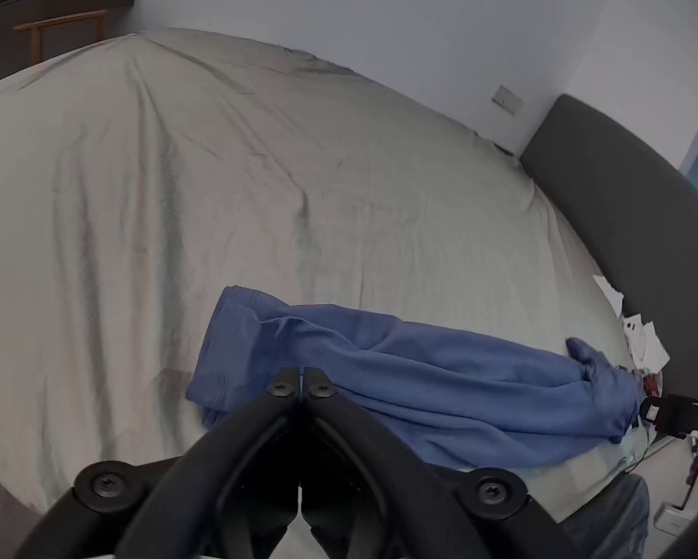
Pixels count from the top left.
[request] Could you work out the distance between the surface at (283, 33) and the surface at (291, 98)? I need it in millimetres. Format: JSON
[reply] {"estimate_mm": 820}
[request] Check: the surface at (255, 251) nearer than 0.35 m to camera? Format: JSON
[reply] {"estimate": true}
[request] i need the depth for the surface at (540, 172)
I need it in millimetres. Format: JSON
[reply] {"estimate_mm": 1164}
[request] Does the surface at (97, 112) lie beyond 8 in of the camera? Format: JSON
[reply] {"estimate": true}
